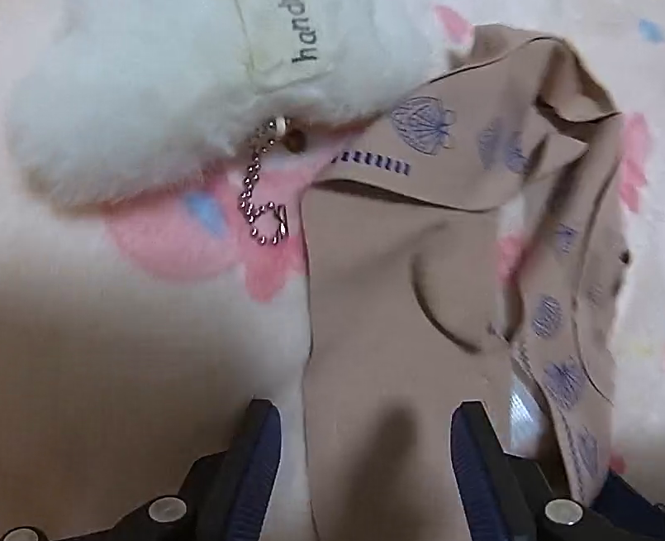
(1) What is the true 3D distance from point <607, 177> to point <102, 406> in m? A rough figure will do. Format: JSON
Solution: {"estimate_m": 0.20}
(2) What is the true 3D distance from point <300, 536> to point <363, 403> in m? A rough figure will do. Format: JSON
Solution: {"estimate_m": 0.04}
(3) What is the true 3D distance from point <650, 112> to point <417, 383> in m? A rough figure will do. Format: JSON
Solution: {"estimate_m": 0.23}
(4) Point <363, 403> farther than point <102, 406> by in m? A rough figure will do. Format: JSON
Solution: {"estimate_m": 0.04}
